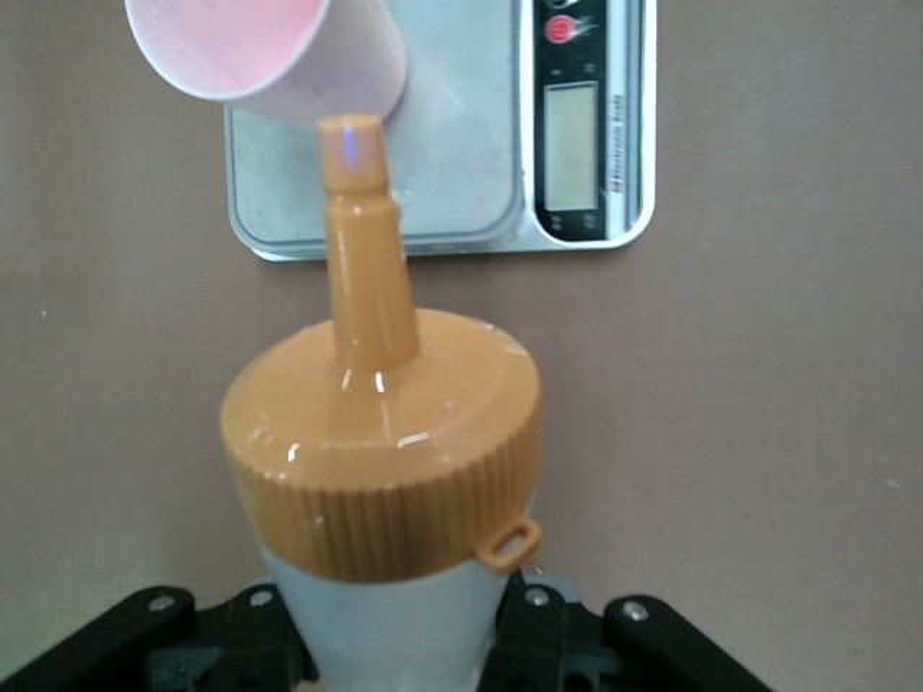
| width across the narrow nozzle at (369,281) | 1.0cm |
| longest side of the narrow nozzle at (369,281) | 3.6cm |
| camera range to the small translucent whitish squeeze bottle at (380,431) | 7.7cm |
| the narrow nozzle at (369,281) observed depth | 8.0cm |
